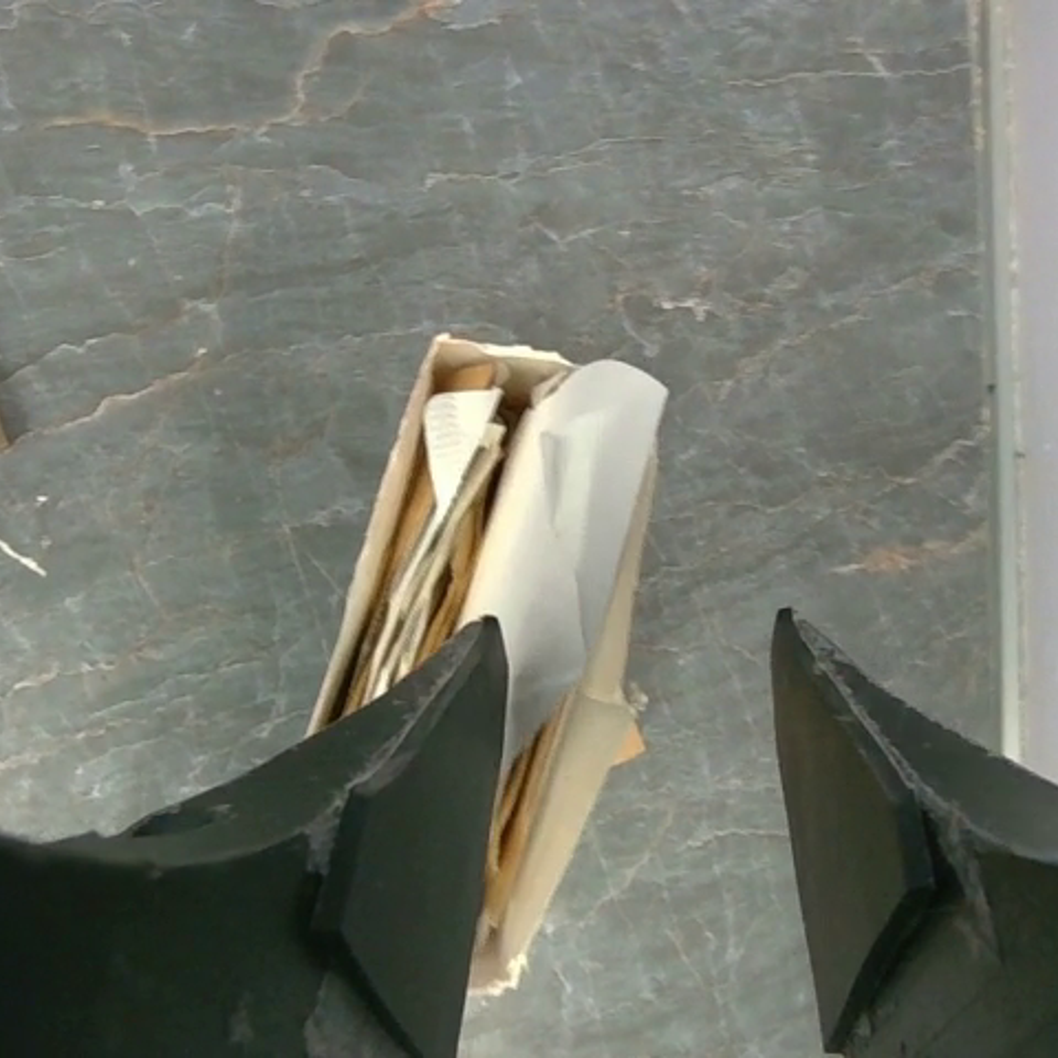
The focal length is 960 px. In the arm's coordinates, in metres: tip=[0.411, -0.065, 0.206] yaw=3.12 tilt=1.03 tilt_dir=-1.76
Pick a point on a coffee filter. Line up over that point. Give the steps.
Coffee filter: at (567, 532)
Spot straight below the gripper: (572, 640)
Offset right in the image ≈ -0.001 m
Offset up in the image ≈ 0.023 m
Image right, in the arm's axes = (cos(yaw), sin(yaw)) = (cos(3.12), sin(3.12)) = (-1.000, 0.022)
Image up, in the arm's axes = (-sin(yaw), cos(yaw)) = (-0.022, -1.000)
Move = offset right × image right + offset up × image up = -0.001 × (-1.000, 0.022) + 0.023 × (-0.022, -1.000) = (0.000, -0.023) m
New position = tip + move = (0.411, -0.065) + (0.000, -0.023) = (0.411, -0.088) m
Length of the move = √(0.000² + (-0.023)²) = 0.023 m
Already lined up (within 0.02 m)? 0.023 ≥ 0.02, so no
